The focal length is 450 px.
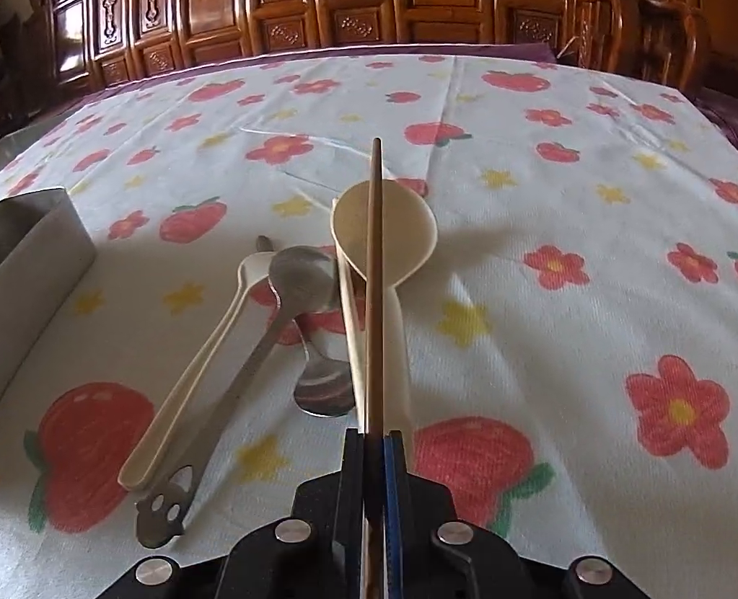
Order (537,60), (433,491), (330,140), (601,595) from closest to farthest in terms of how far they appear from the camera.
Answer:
(601,595), (433,491), (330,140), (537,60)

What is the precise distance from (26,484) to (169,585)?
163mm

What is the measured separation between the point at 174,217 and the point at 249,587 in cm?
28.4

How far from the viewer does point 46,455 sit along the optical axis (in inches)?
6.39

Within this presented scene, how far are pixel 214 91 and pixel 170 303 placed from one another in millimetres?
423

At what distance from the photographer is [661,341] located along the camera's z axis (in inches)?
6.99

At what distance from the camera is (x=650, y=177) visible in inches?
11.16

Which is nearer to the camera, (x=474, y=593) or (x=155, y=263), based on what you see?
(x=474, y=593)

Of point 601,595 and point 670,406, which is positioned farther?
point 670,406

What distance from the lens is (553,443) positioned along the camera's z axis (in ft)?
0.493

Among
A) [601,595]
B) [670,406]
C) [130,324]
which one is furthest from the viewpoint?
[130,324]

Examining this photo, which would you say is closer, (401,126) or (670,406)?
(670,406)

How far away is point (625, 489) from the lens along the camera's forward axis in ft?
0.433

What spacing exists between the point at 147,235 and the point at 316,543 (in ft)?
0.884

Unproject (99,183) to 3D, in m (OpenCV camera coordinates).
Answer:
(-0.263, -0.119, 0.370)

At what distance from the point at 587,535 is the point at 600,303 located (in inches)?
4.54

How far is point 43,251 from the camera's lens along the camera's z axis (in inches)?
8.68

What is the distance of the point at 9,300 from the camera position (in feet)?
0.642

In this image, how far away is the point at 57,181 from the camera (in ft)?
1.337

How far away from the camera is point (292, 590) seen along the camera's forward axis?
64mm

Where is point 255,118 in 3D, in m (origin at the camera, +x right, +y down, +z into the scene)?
(-0.114, -0.185, 0.415)

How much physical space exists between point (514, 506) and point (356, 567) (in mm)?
87

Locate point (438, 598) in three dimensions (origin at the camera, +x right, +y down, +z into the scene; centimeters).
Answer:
(1.2, 5.1, 6.3)
